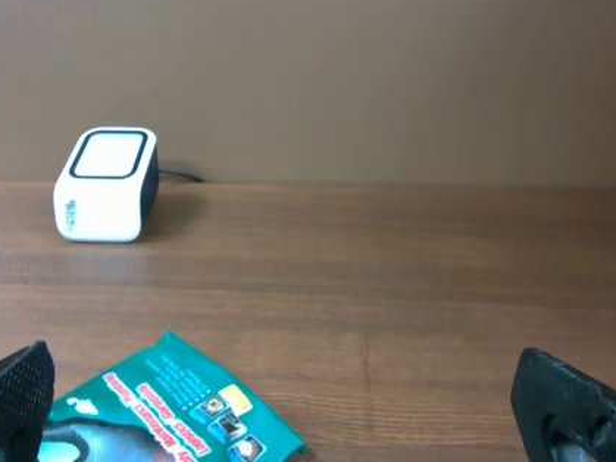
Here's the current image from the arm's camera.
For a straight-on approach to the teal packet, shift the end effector 7.3 centimeters left and 16.2 centimeters down.
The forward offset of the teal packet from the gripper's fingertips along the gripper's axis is 13.2 centimeters.
